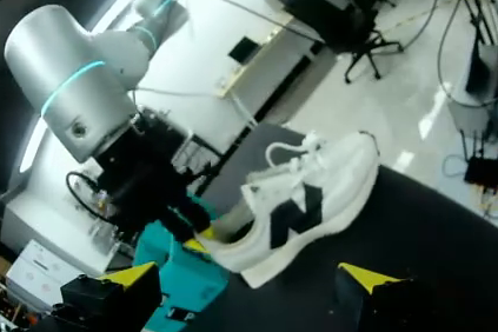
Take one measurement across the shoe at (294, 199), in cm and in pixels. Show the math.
True span: about 13.6 cm
Opposite edges: (260, 172), (335, 232)
Span in pixels = sqrt((335 - 260)^2 + (232 - 172)^2) = 96 px
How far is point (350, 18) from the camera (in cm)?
164.7
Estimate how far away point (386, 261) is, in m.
0.294
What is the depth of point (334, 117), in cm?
203.0
